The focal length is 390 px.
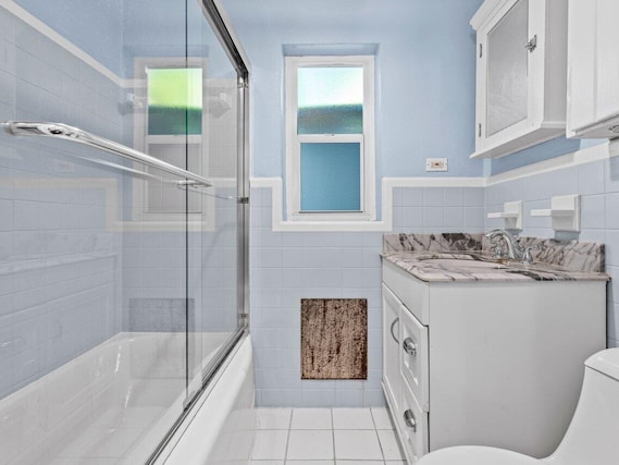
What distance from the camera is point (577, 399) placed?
126 centimetres

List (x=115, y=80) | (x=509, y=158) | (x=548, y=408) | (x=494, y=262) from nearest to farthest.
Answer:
(x=115, y=80)
(x=548, y=408)
(x=494, y=262)
(x=509, y=158)

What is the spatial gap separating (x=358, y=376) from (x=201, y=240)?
1259 millimetres

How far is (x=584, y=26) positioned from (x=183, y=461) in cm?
162

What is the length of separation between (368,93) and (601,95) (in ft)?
4.73

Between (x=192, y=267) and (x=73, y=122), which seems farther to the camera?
(x=192, y=267)

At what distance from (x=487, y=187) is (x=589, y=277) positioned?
40.0 inches

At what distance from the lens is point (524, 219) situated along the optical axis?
1.81 meters

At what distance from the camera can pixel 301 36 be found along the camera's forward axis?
2219 millimetres

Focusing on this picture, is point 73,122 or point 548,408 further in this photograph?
point 548,408

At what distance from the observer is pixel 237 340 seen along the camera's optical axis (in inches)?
78.6

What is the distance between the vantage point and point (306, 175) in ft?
7.81

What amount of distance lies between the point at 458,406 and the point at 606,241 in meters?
0.74

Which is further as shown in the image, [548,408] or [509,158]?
[509,158]

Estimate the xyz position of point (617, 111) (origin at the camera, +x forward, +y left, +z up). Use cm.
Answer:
(101, -80, 31)

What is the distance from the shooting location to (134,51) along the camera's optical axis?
43.5 inches

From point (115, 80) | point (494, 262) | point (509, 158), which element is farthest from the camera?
point (509, 158)

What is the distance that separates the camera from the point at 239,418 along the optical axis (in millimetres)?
1504

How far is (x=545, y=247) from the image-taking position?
5.33 feet

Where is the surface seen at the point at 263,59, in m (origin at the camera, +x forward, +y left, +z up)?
(2.22, 0.26, 0.99)

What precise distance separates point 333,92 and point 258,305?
4.45 ft

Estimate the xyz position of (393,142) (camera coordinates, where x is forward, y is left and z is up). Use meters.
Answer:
(2.23, -0.48, 0.52)

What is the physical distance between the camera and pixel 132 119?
108cm
